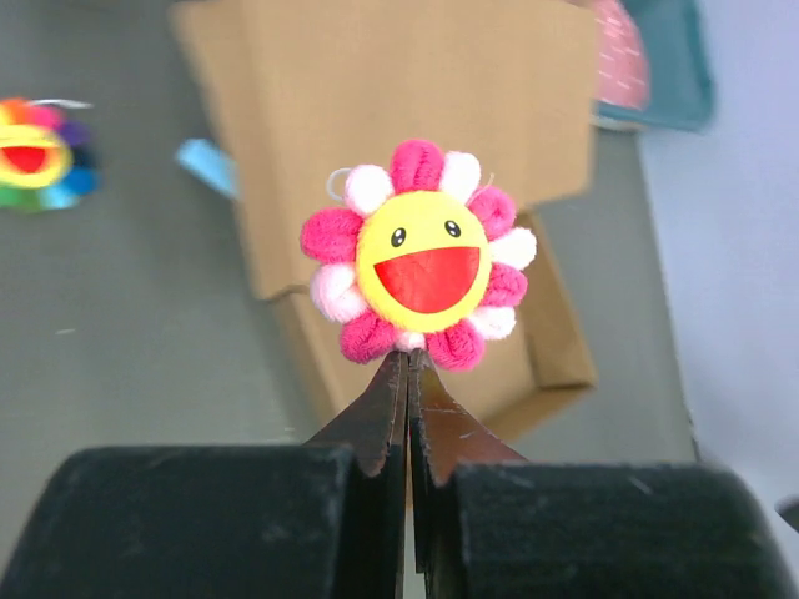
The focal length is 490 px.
If the arm carries something sideways from the rainbow flower toy at 45,156 to the plush flower at 422,256, which direction does it move across the picture, right or left?
right

If the rainbow flower toy at 45,156 were in the middle of the frame, which direction, left or right, would the camera turn to put the plush flower at 422,256 there instead?
right

